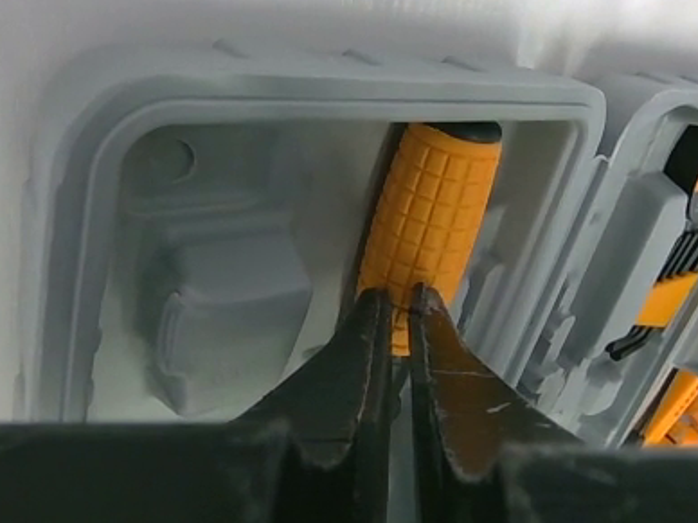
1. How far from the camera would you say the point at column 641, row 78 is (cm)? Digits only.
17.5
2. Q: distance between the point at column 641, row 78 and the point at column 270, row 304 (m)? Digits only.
0.119
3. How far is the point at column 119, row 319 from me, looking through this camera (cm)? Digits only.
12.0
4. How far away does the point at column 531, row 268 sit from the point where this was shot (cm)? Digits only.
16.9
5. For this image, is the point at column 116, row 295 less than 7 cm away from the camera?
no
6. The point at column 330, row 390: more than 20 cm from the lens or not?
no
